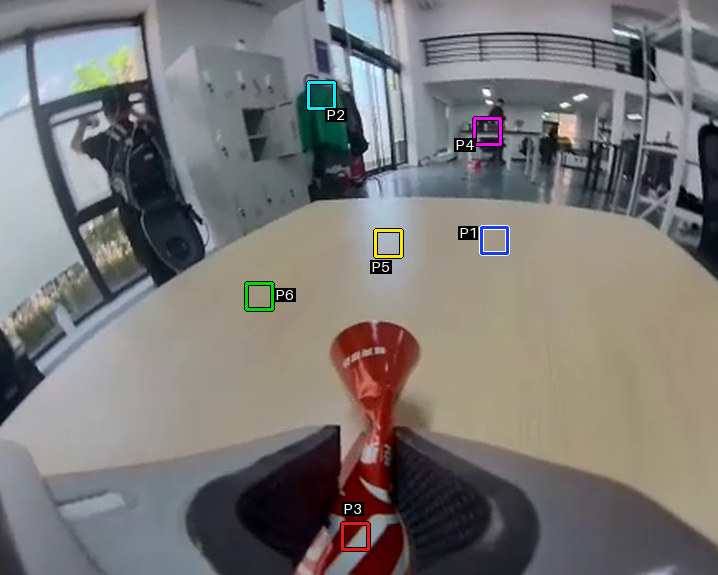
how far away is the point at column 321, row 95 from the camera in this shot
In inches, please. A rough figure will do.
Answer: 89 inches
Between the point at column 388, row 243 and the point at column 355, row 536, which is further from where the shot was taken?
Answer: the point at column 388, row 243
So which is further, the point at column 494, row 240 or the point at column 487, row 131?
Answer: the point at column 487, row 131
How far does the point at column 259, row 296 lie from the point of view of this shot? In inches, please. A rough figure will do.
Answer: 13 inches
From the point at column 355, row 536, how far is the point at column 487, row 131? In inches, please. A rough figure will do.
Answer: 158 inches
